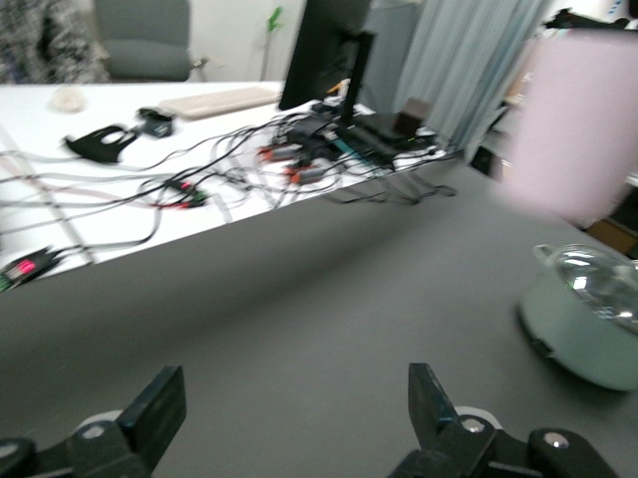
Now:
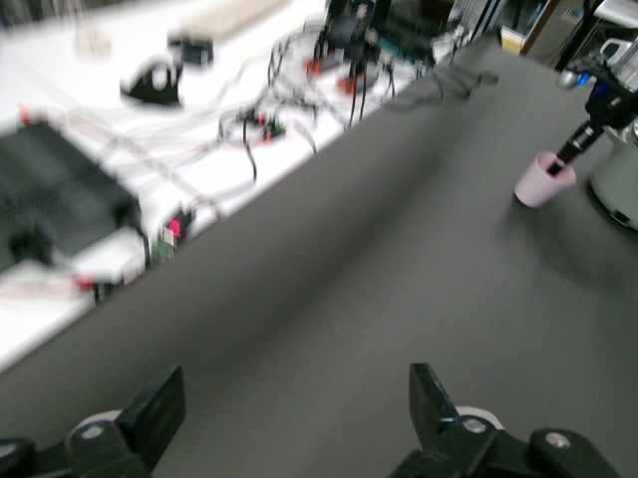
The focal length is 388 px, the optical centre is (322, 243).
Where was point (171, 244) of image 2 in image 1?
[16, 281]
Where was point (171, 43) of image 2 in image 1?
[139, 114]
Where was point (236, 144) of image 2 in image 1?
[149, 204]
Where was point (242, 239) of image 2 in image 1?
[95, 292]
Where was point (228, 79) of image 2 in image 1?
[177, 151]
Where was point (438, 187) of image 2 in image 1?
[344, 280]
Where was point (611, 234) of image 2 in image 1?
[533, 363]
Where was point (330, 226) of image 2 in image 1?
[200, 297]
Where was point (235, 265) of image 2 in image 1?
[69, 316]
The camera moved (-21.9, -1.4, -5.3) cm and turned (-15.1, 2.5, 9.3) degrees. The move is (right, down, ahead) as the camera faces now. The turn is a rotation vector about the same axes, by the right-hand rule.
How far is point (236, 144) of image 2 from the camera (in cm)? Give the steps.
Same point in image 1: (149, 204)
Lens distortion: small
Without the rotation = (149, 204) rotated by (15.1, -2.5, -9.3) degrees = (105, 127)
Parallax in x = 105 - 236 = -131 px
Pixels from centre = 105 - 322 = -217 px
Depth = (focal length * move right - pixels from centre * move ahead) / parallax = (388 * (-21.9) - (-217) * (-5.3)) / (-131) = (-8497.2 - 1150.1) / (-131) = -9647.3 / (-131) = 73.6 cm
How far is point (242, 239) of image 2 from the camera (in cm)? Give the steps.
Same point in image 1: (95, 292)
Lens distortion: small
Without the rotation = (95, 292) rotated by (15.1, -2.5, -9.3) degrees = (77, 228)
Parallax in x = 77 - 242 = -165 px
Pixels from centre = 77 - 322 = -245 px
Depth = (focal length * move right - pixels from centre * move ahead) / parallax = (388 * (-21.9) - (-245) * (-5.3)) / (-165) = (-8497.2 - 1298.5) / (-165) = -9795.7 / (-165) = 59.4 cm
